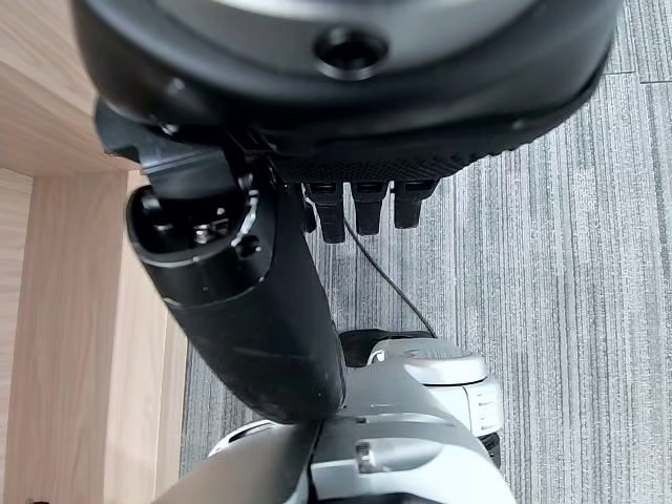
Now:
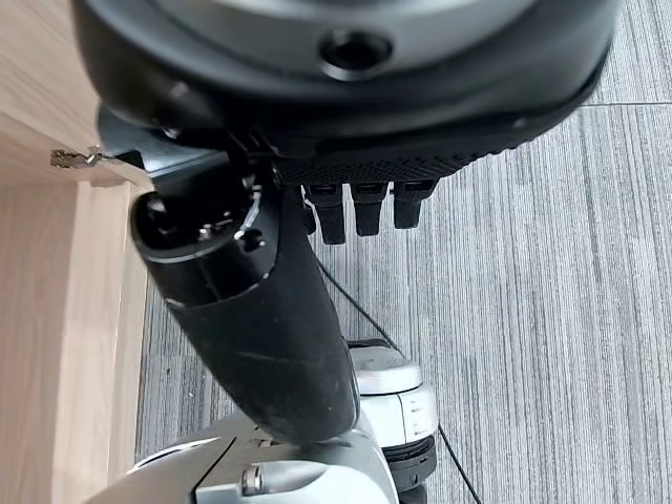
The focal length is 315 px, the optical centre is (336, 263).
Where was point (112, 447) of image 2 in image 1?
[162, 427]
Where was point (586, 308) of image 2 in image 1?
[652, 303]
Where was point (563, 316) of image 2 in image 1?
[626, 312]
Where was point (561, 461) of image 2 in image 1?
[617, 464]
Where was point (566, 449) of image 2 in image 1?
[623, 453]
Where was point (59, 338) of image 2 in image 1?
[112, 321]
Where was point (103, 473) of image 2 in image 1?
[153, 449]
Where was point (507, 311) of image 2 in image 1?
[564, 305]
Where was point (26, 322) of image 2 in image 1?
[81, 306]
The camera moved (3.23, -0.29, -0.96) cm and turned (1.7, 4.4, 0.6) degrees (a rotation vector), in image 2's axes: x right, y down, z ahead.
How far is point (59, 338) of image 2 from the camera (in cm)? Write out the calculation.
In image 1: (112, 321)
Lens distortion: small
Without the rotation = (112, 321) rotated by (-1.7, -4.4, -0.6) degrees = (73, 337)
Disparity in x = 73 - 59 = 14 px
Pixels from centre = 73 - 336 = -263 px
Depth = (focal length * move right - pixels from centre * move ahead) / disparity = (315 * 3.23 - (-263) * (-0.96)) / 14 = (1017.45 - 252.48) / 14 = 764.97 / 14 = 54.6 cm
